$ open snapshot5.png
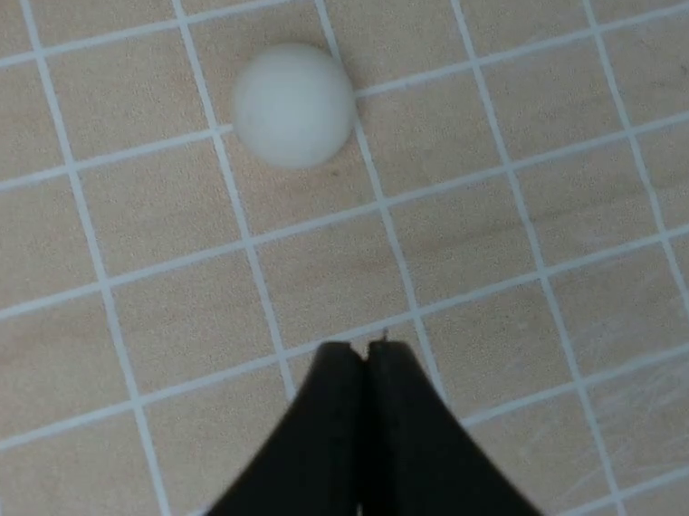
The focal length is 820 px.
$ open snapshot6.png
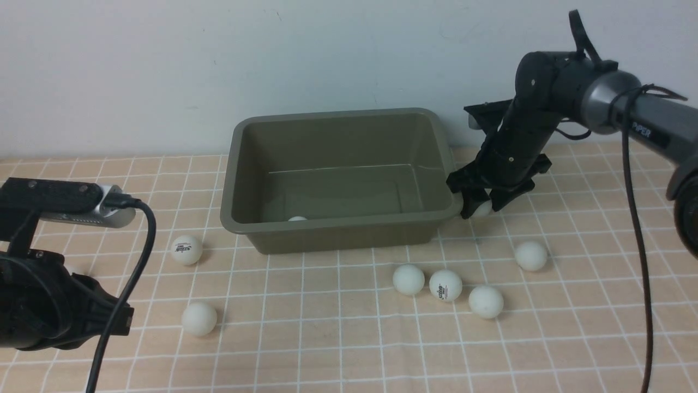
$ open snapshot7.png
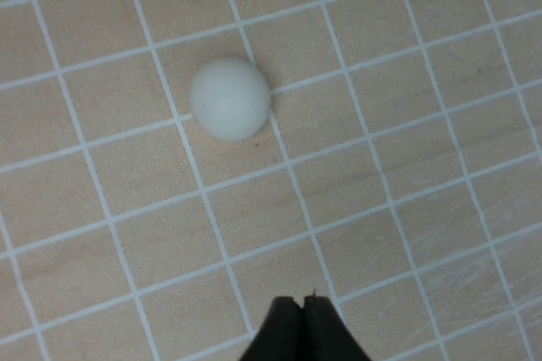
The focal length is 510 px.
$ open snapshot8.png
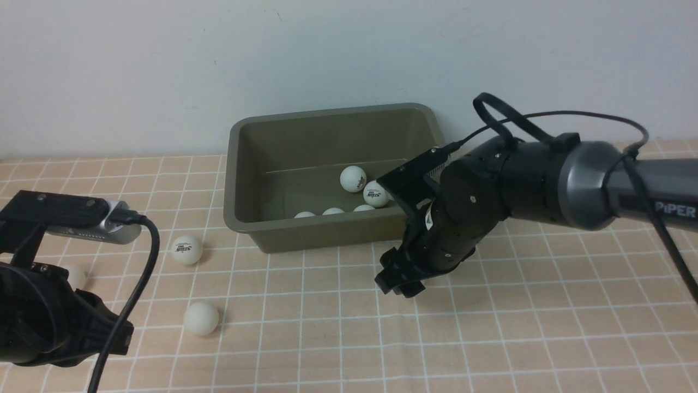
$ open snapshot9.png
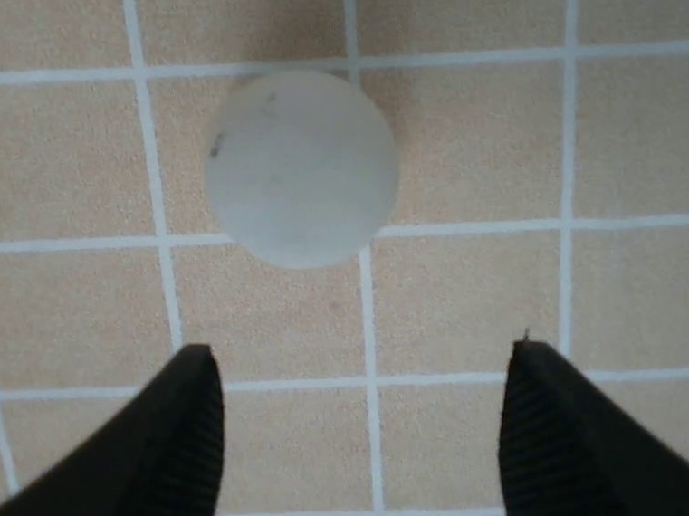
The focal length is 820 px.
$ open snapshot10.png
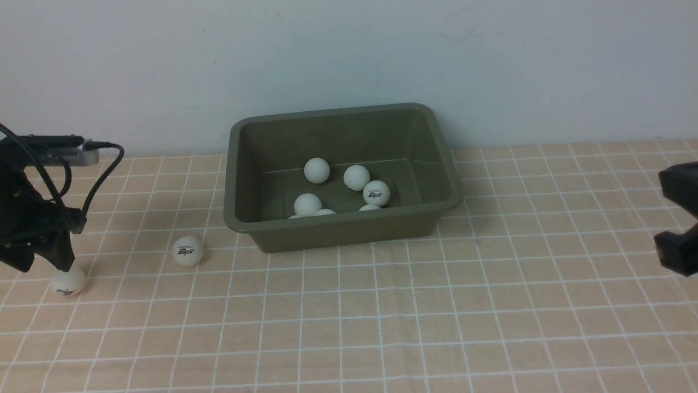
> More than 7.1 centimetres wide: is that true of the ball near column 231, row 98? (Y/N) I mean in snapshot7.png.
N
